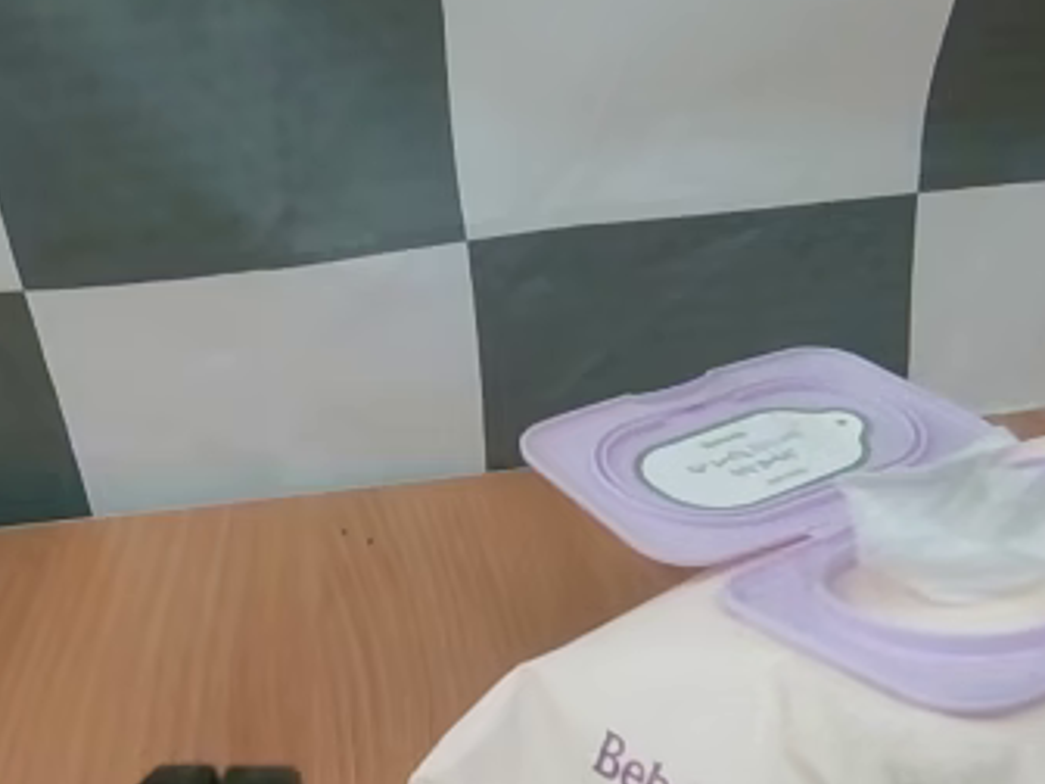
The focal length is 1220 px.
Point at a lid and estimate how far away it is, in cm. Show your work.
Position in the image: (716, 468)
Edges: (583, 505), (945, 401)
Span in the image = √((945 − 583)² + (505 − 401)²) = 377 px
Actual span ≈ 9.2 cm
Depth = focal length × actual span ÷ span in the image = 1220 × 9.2 ÷ 377 = 29.8 cm
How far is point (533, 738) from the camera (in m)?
0.246
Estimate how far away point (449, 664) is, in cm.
35.1
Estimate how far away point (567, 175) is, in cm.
40.3
